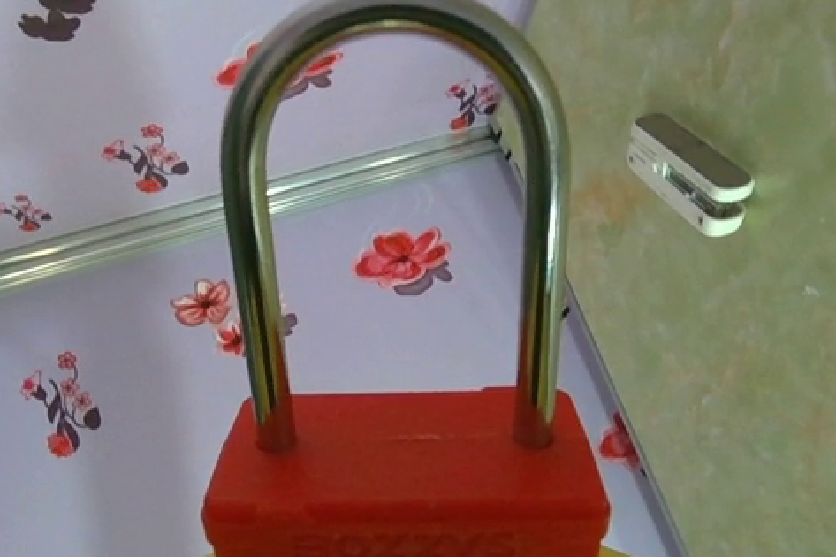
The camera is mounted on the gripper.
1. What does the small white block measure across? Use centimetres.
4.5 centimetres
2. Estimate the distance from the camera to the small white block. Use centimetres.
44.4 centimetres
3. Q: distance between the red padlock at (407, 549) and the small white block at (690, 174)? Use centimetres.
43.8 centimetres
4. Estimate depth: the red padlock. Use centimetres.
6.7 centimetres
